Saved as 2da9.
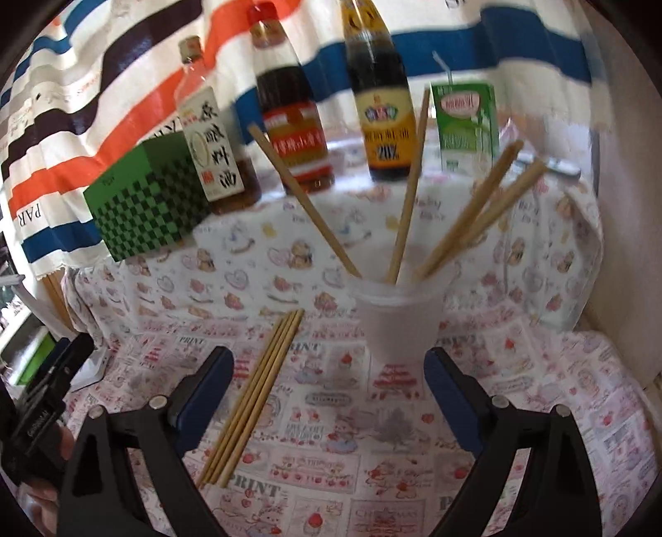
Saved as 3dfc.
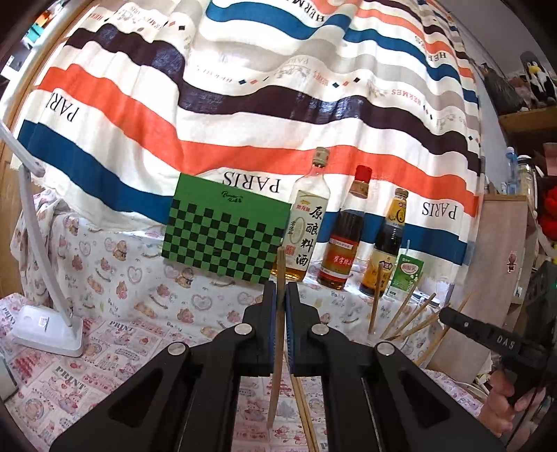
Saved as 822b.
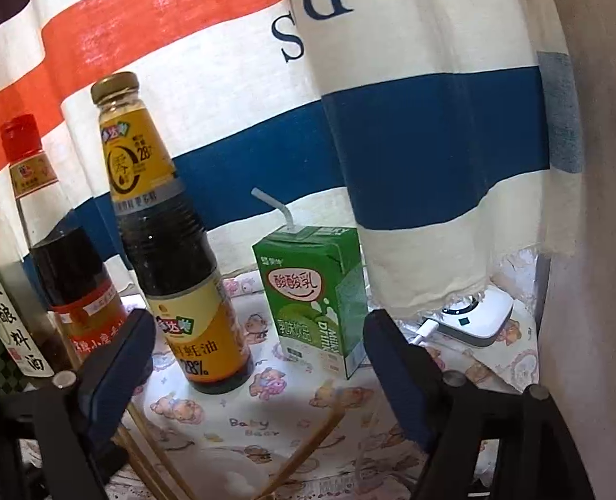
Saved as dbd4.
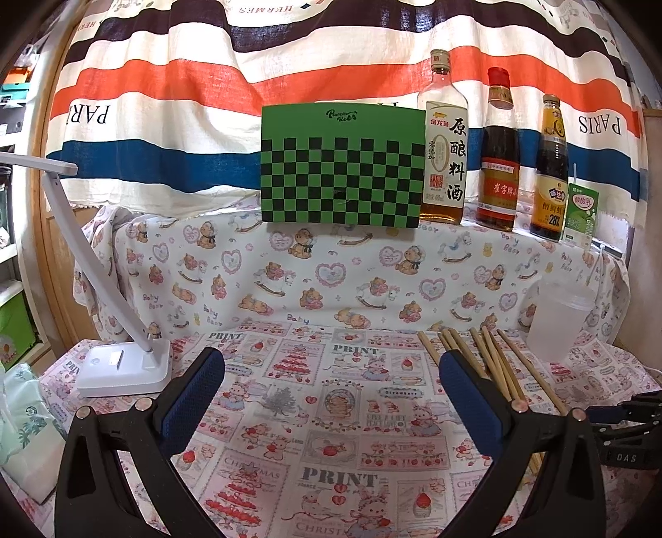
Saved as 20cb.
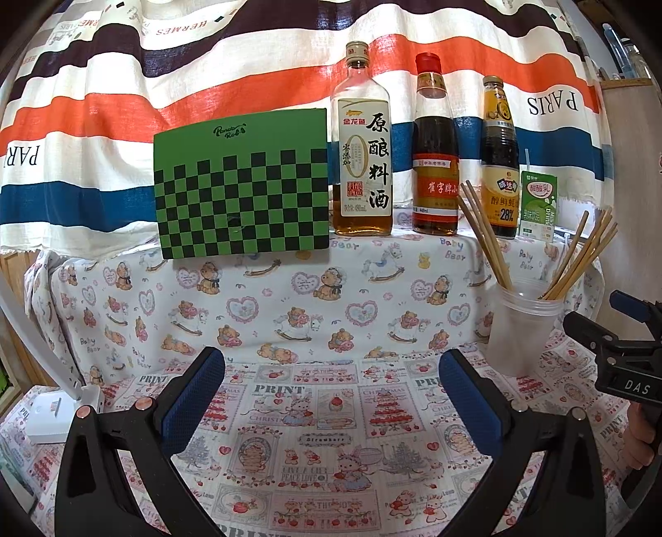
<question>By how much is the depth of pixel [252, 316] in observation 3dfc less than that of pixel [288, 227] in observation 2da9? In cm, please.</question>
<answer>17.8 cm.</answer>
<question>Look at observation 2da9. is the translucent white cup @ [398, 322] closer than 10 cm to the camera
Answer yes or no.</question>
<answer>No.</answer>
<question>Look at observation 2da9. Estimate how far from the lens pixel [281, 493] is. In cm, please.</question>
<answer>14.3 cm.</answer>
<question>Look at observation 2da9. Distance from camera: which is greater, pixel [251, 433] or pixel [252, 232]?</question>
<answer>Pixel [252, 232].</answer>
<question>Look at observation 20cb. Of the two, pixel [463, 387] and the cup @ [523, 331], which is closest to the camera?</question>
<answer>Pixel [463, 387].</answer>
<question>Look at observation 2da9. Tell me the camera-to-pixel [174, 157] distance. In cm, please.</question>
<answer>24.3 cm.</answer>
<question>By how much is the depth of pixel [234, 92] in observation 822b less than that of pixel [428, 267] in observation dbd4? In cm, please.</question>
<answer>10.1 cm.</answer>
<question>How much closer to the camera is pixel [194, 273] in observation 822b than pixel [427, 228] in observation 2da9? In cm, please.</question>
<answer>4.4 cm.</answer>
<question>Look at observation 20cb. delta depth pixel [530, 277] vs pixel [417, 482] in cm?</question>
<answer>15.0 cm.</answer>
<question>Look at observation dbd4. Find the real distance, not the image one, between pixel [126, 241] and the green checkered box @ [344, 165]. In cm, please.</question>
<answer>35.2 cm.</answer>
